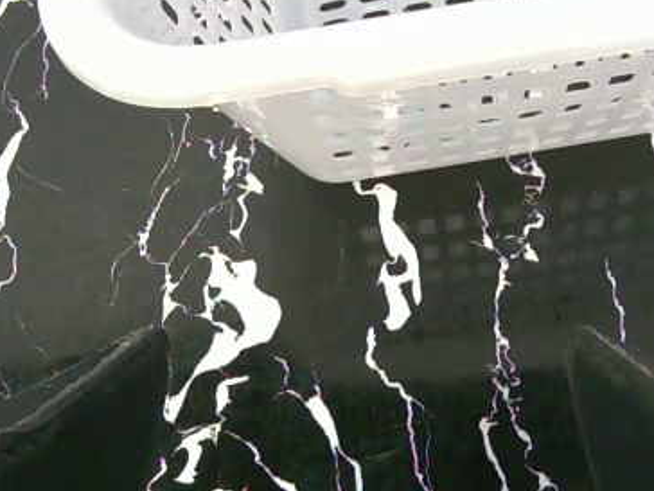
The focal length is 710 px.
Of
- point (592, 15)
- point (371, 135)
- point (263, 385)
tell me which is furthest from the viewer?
point (263, 385)

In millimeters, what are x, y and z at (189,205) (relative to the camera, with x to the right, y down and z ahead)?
(-48, -14, 250)

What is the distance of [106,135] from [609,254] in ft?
0.609

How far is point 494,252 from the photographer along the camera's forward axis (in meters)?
0.221

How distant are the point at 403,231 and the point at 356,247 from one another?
0.016 meters

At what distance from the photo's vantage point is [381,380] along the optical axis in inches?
8.26

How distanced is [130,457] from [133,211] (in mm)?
159

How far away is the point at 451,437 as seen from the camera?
0.199 m

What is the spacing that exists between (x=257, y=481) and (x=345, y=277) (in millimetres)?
67

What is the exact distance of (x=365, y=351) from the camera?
21.5 centimetres

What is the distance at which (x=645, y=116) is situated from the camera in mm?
204

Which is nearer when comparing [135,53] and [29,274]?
[135,53]

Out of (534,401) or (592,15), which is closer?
(592,15)

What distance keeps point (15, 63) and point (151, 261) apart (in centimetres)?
11.9

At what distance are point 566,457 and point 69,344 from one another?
172mm

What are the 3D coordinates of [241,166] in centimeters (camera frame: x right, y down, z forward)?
(-3.0, -2.8, 25.4)

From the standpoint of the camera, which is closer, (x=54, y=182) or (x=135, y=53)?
(x=135, y=53)

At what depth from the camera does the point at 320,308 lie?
224mm

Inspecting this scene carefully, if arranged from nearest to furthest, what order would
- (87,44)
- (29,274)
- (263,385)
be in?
1. (87,44)
2. (263,385)
3. (29,274)

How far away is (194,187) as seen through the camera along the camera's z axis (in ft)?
0.832

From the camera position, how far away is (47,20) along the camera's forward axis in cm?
15.0

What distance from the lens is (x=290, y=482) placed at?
0.202 meters

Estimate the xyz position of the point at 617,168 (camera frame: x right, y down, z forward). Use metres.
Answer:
(0.095, -0.025, 0.225)
